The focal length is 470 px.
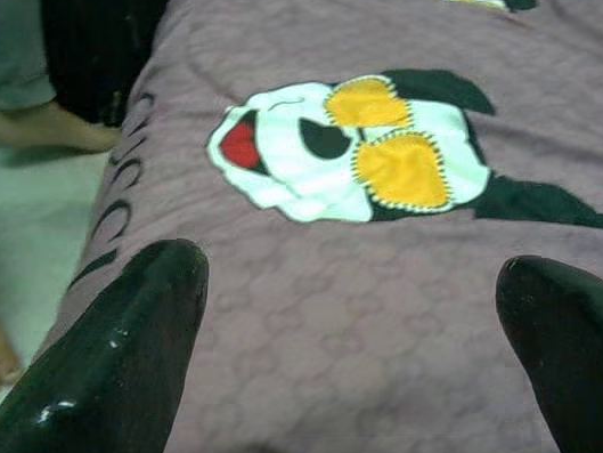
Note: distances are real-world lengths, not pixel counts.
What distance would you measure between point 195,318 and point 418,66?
1.306 feet

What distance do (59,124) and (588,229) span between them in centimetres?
87.1

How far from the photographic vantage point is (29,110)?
82.4 cm

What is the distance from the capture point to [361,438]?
162mm

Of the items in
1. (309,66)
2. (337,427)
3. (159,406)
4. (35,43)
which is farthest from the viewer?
(35,43)

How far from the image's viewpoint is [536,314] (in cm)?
8.4

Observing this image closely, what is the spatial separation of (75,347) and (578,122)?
0.42 m

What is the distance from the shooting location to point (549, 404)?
0.261 feet

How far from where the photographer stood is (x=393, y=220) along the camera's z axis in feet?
0.87

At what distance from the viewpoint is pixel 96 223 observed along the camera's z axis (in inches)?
12.01

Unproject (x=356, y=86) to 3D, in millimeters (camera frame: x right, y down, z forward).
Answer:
(44, -113, 376)

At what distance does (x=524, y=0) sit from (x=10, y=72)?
31.58 inches

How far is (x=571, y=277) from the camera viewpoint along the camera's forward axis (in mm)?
78

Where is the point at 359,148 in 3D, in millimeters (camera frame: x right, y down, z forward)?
(39, -52, 314)

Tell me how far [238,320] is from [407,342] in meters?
0.07

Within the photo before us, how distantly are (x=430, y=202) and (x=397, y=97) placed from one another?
122mm

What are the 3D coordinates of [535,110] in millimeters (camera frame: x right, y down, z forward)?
(200, -100, 389)

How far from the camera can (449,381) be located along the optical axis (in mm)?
172

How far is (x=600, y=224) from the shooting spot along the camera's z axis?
0.27 metres

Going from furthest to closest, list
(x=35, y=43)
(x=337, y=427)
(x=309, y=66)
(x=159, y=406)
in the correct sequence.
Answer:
(x=35, y=43), (x=309, y=66), (x=337, y=427), (x=159, y=406)

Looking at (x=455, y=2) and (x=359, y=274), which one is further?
(x=455, y=2)

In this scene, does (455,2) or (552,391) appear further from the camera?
(455,2)

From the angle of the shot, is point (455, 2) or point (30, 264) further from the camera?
point (30, 264)
